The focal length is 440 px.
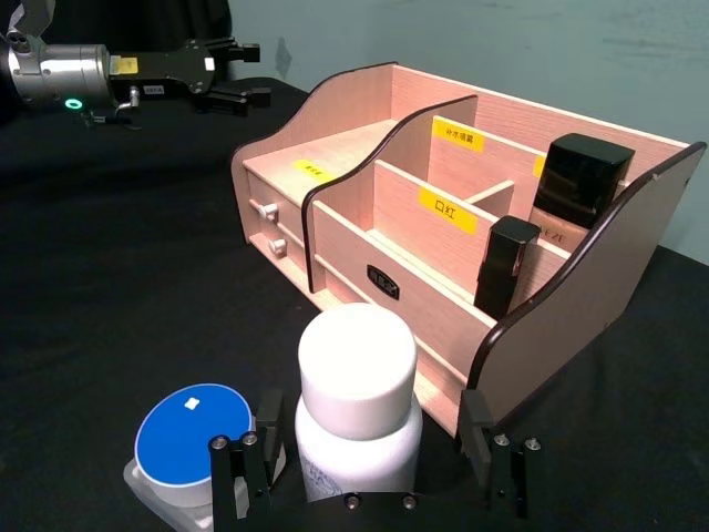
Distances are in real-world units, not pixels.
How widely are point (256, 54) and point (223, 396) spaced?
387mm

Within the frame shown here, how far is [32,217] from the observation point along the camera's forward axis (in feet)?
1.560

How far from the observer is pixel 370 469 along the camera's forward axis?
133 mm

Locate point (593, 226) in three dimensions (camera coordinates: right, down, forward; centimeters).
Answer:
(12.1, -2.0, 21.8)

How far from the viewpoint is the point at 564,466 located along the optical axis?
24.3 centimetres

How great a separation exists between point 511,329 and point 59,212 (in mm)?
499

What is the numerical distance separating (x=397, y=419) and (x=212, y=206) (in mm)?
409

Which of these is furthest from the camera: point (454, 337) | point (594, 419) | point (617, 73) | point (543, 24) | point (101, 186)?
point (101, 186)

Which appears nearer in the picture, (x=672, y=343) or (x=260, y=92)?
(x=672, y=343)

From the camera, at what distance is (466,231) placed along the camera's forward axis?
27.4 cm

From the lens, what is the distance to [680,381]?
0.932 feet

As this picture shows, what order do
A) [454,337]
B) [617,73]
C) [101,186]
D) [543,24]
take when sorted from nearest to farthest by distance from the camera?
[454,337] < [617,73] < [543,24] < [101,186]

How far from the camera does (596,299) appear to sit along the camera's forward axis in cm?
26.8

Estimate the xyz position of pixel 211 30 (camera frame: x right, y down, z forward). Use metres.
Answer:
(-0.317, -0.530, 0.973)

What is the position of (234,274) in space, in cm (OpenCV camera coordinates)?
(-10.5, 0.7, 38.8)

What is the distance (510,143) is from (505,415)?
17.8 cm

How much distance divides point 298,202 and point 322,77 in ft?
1.762

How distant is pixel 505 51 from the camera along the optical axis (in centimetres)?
47.5

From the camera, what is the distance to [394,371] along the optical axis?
0.122m

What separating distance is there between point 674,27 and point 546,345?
0.300 meters

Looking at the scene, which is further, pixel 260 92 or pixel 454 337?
pixel 260 92

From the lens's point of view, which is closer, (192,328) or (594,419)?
(594,419)

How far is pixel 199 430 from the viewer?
20.7 cm
